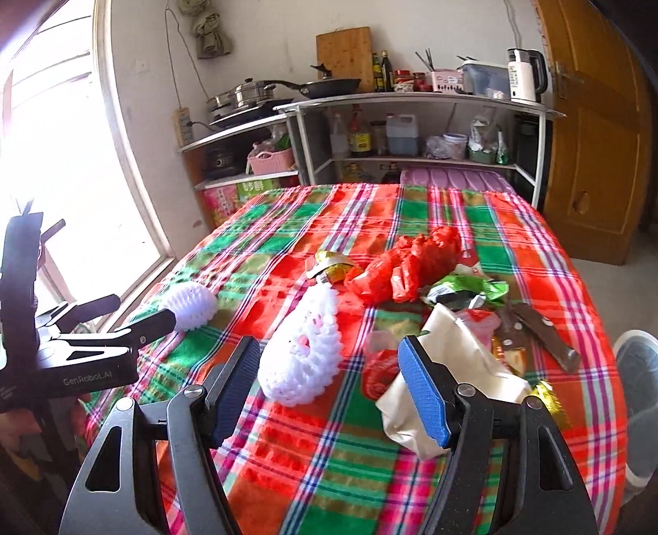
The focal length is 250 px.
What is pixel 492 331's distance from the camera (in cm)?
15.4

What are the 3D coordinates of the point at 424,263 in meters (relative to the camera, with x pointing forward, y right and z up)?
(0.202, 0.081, 0.012)

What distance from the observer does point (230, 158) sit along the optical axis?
46.16 inches

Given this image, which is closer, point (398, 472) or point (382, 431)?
point (398, 472)

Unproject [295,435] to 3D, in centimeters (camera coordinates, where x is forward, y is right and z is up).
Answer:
(14.4, -2.1, -10.5)

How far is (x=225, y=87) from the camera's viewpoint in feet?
3.87

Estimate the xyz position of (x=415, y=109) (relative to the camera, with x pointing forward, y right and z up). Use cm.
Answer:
(102.7, 45.0, 85.1)

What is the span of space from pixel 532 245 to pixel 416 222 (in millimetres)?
172

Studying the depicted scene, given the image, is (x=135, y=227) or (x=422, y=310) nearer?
(x=422, y=310)

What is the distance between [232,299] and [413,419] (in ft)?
0.73

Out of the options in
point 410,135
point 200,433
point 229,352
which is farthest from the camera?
point 410,135

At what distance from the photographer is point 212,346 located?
219 millimetres

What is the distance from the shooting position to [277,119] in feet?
2.87

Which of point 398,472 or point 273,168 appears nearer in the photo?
point 398,472

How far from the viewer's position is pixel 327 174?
1.22 meters

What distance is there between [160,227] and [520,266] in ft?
4.66

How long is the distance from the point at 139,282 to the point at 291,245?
124.7 cm

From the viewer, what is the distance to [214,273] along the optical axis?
1.032 ft

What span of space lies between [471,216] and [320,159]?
36.99 inches

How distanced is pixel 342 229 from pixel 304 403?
250 millimetres

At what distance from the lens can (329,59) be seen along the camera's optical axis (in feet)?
3.13

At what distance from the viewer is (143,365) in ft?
0.67

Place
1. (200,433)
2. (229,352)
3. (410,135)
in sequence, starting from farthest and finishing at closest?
(410,135)
(229,352)
(200,433)
